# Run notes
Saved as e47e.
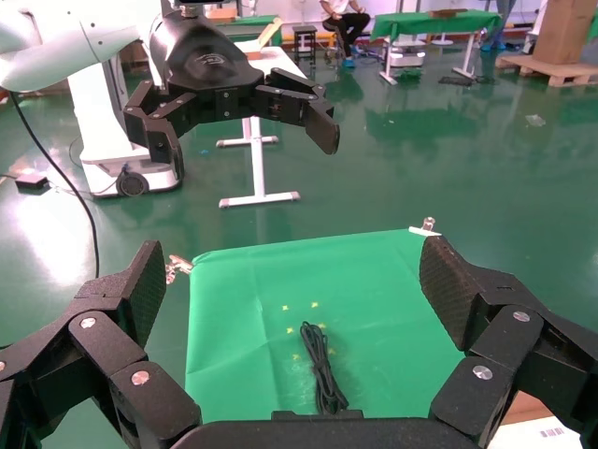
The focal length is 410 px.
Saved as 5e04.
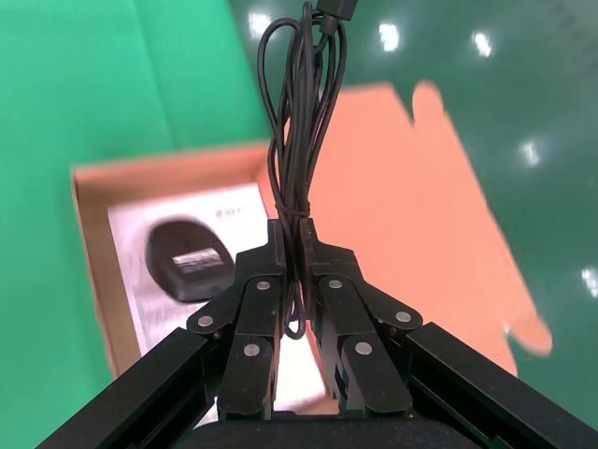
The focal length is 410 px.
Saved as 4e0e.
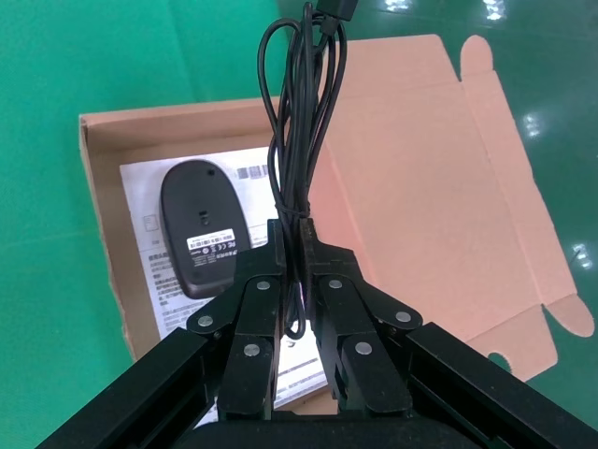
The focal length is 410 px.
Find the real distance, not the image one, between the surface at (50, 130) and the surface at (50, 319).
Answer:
Around 13.2 cm
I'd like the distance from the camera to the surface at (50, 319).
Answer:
Around 24.9 cm
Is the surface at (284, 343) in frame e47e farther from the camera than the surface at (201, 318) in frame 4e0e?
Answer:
Yes
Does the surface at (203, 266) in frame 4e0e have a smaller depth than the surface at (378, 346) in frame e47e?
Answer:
Yes
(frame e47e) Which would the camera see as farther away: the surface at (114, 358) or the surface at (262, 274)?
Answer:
The surface at (262, 274)
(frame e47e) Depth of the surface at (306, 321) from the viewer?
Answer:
Around 76.7 cm
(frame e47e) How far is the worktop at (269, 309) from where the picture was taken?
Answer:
Around 80.0 cm
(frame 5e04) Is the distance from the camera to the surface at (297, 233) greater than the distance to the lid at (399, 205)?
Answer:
No
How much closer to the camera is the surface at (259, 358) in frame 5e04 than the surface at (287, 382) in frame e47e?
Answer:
57.6 cm
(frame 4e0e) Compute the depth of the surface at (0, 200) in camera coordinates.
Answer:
Around 25.0 cm
